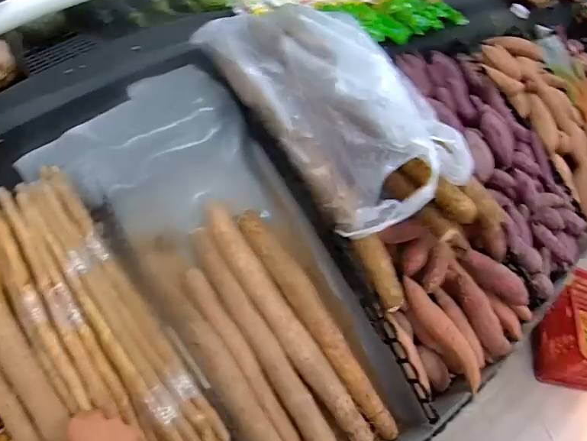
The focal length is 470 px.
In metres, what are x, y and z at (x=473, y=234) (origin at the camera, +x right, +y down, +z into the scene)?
(0.367, 0.014, 0.910)

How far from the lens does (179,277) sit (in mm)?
722

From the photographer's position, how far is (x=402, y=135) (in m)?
0.67

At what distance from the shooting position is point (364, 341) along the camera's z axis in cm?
80.9

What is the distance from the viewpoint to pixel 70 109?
2.473 feet

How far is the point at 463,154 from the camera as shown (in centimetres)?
68.8

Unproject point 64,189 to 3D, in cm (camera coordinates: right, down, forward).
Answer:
(-33.9, -5.5, 65.2)

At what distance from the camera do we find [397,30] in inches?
45.44

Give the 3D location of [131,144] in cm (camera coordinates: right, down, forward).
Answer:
(-27.1, -13.8, 77.3)

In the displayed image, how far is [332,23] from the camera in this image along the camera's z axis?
30.90 inches

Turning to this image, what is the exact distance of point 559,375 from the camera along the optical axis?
214.9cm

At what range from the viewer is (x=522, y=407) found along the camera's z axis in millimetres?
2039

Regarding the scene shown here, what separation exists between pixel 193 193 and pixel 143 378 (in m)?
0.34
